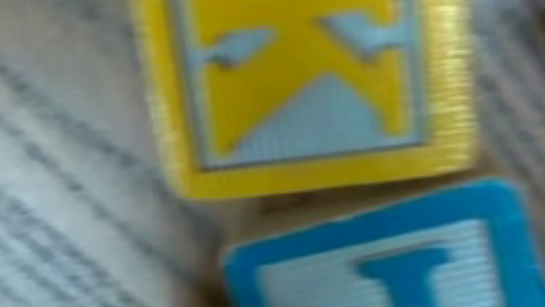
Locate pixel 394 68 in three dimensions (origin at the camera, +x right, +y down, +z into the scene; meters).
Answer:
(0.011, -0.008, 0.067)

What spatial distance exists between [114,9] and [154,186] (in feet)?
0.09

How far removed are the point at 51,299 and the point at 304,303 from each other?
0.170 feet

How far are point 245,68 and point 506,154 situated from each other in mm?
48

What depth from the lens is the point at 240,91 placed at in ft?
0.22

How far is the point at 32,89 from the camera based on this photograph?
9.9 cm

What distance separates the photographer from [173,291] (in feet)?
0.35

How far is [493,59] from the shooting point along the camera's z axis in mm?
96

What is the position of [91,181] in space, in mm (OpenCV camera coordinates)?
(-28, 4, 102)

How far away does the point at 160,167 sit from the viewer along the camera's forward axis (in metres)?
0.10

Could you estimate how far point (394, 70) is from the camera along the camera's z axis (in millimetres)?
67

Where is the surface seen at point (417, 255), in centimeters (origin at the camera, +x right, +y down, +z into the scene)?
(1.4, 1.0, 7.3)

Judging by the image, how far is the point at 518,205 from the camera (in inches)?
2.82

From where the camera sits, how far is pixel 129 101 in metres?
0.10

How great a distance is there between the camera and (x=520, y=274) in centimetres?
7.3

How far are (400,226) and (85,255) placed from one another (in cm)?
5.5

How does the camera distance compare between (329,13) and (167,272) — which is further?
(167,272)

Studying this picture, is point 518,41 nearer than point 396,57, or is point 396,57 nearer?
point 396,57

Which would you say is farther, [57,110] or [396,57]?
[57,110]
